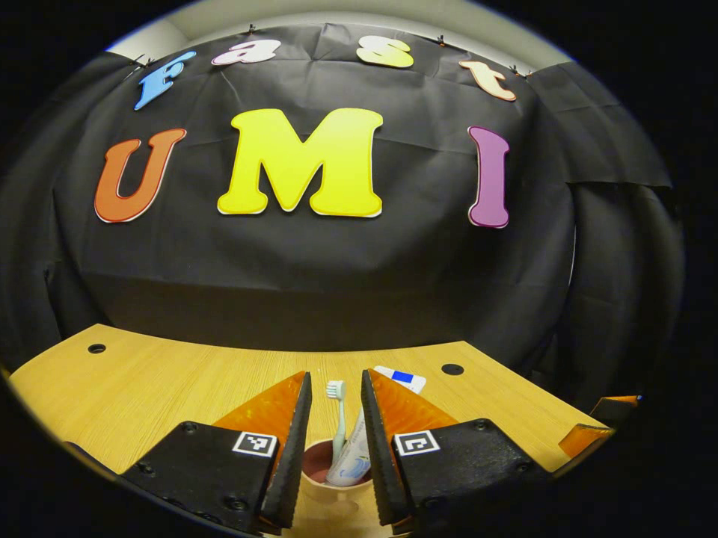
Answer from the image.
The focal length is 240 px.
At what distance from the camera does the surface at (468, 326) appear? Reply in plain English.
23.7 inches from the camera.
What's the distance from my viewpoint to the surface at (137, 240)? Reply in plain English.
The surface at (137, 240) sits about 14.6 inches away.
If I drew a straight line from the surface at (468, 326) to the surface at (255, 322), how long would it be? Reply in plain English.
Around 21.7 inches.
